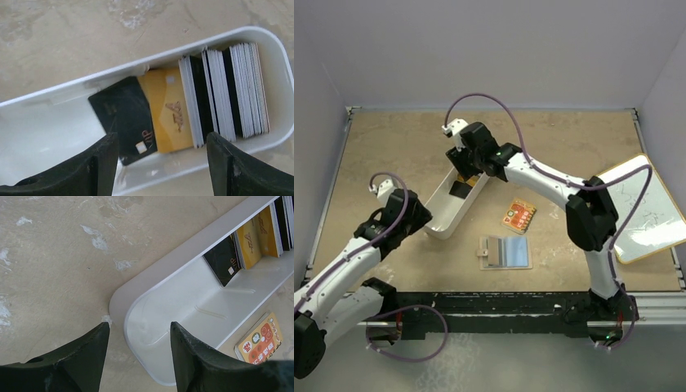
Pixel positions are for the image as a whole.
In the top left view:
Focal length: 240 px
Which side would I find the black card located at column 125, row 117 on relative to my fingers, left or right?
Left.
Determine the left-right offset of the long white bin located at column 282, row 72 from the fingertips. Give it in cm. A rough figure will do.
Right by 11 centimetres.
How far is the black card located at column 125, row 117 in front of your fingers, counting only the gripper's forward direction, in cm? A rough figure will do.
8 centimetres.
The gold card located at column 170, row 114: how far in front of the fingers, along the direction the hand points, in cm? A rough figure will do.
8 centimetres.
